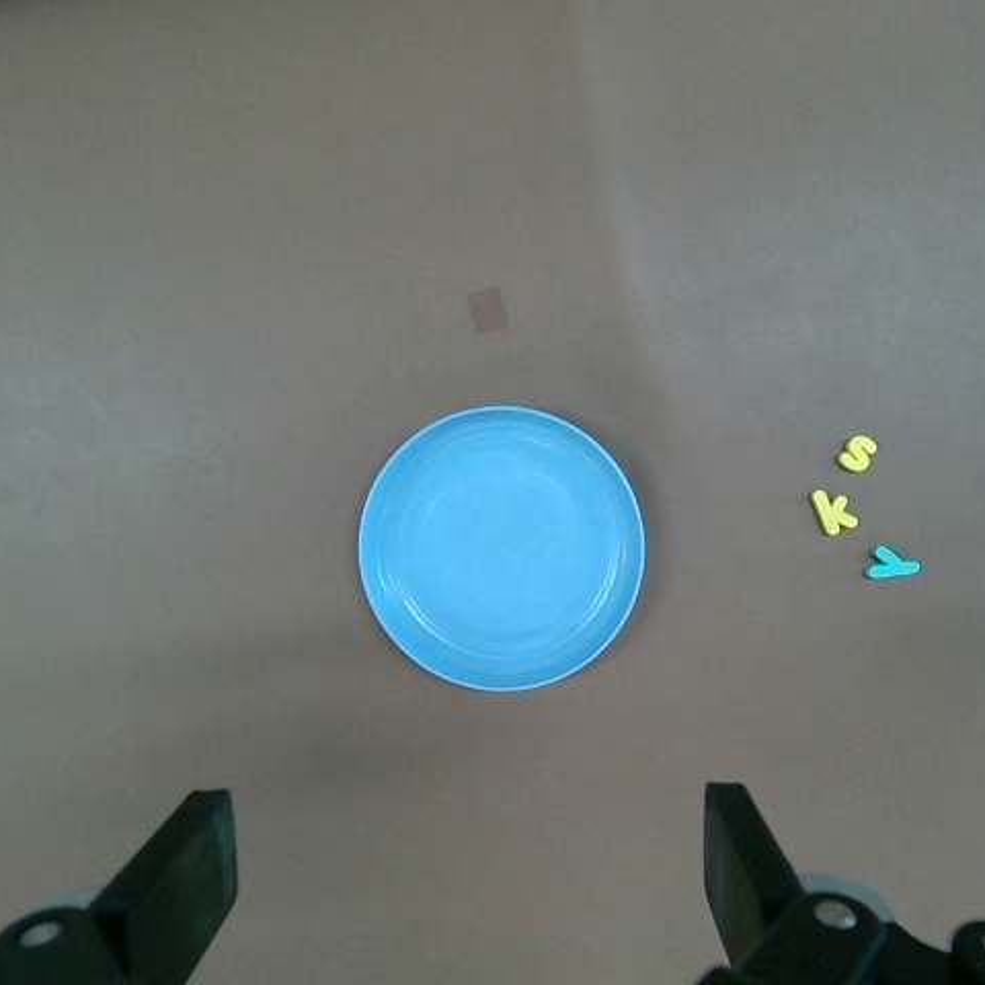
Set the gripper width for the blue plate @ 501,542: how wide is it in centimeters? Digits only. 19.7
